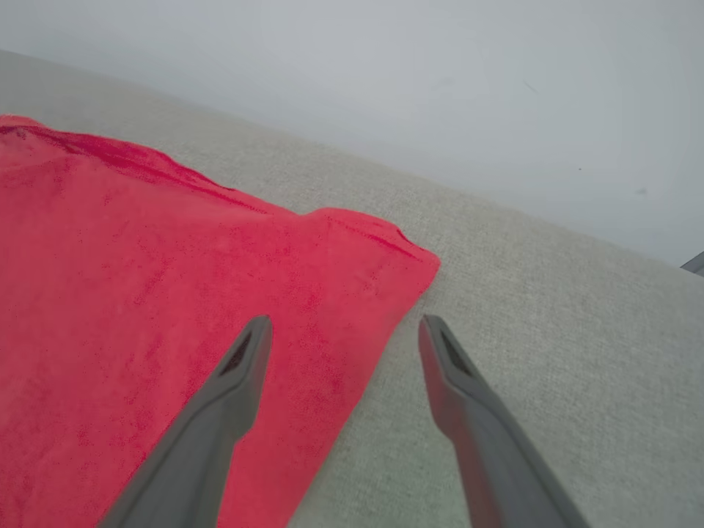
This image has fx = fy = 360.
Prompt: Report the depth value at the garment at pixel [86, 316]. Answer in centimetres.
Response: The depth is 20.5 cm.

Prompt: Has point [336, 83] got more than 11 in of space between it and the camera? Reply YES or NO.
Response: YES

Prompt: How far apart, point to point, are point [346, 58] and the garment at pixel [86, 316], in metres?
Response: They're about 0.333 m apart.

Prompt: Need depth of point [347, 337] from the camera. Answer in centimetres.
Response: Roughly 21.1 cm from the viewpoint.

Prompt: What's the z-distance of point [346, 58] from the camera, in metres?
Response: About 0.375 m from the camera.

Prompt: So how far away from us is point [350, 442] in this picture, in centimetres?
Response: Around 18.5 cm.

